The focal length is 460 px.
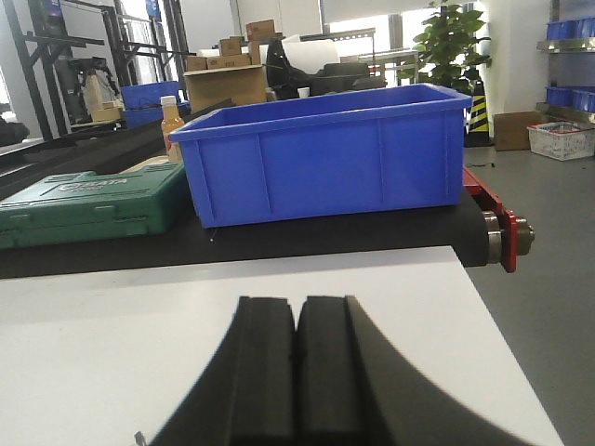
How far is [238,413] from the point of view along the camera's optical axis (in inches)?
2.95

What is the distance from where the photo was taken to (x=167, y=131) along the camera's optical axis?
126.5 cm

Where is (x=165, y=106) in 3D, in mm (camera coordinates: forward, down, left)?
(1247, -273, 353)

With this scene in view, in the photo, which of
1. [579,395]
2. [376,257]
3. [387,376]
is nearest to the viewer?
[387,376]

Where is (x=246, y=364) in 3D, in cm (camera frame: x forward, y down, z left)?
(8.8, 3.0, 0.9)

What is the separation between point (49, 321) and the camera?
2.155ft

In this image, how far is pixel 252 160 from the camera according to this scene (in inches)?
30.03

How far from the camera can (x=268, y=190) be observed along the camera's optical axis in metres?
0.779

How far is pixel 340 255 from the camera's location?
73.2 cm

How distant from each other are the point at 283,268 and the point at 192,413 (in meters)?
0.645

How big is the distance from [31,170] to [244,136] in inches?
39.26

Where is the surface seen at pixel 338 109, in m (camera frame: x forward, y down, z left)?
(1.035, -0.221, -0.094)

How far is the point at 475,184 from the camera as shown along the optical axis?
33.21 inches

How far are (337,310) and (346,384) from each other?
0.078 ft

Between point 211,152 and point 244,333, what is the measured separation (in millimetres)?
689

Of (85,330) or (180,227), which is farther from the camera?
(180,227)

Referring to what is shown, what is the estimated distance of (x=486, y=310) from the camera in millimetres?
541

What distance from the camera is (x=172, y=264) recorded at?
0.786 m

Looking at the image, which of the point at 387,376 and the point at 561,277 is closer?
the point at 387,376

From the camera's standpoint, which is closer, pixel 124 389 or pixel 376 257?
pixel 124 389

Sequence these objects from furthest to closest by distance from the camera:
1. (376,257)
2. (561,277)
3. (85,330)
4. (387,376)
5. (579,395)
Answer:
(561,277) → (579,395) → (376,257) → (85,330) → (387,376)

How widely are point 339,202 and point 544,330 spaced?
125.0 centimetres

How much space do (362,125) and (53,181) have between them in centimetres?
69.2
